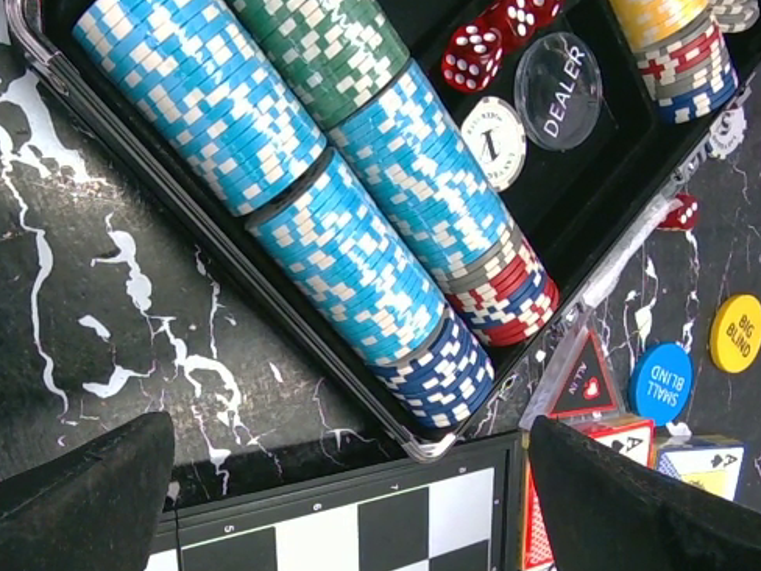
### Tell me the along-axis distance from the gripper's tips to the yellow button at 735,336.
approx. 6.9 inches

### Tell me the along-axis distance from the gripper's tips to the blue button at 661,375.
approx. 5.4 inches

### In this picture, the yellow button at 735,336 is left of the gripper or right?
right

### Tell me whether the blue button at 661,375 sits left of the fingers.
no

